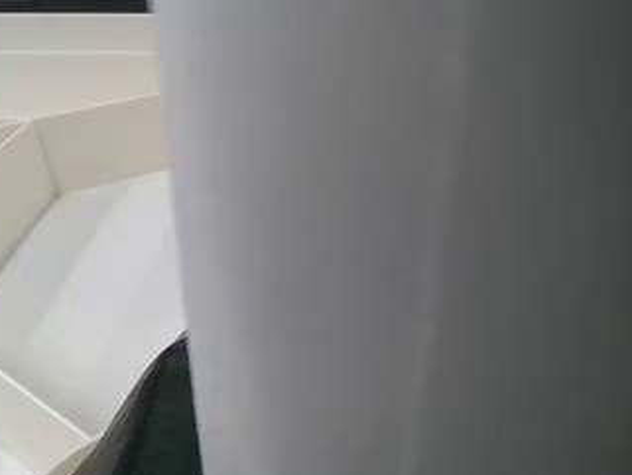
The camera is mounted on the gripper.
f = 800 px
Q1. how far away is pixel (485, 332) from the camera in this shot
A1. ~5 cm

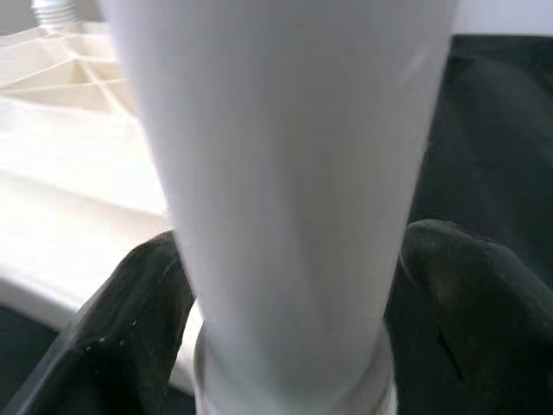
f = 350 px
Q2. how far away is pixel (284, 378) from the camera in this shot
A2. ~6 cm

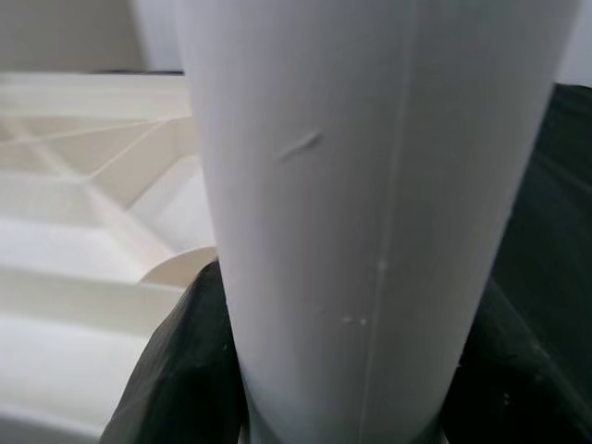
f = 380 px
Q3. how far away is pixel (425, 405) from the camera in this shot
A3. ~6 cm

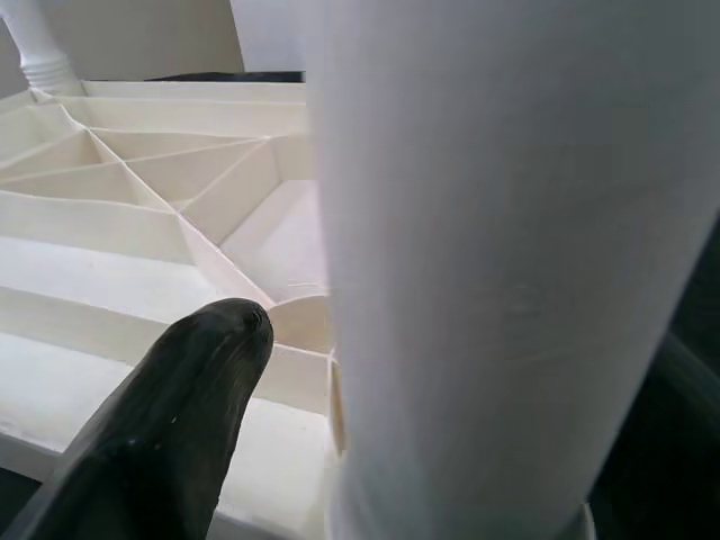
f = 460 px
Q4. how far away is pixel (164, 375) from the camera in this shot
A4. ~6 cm

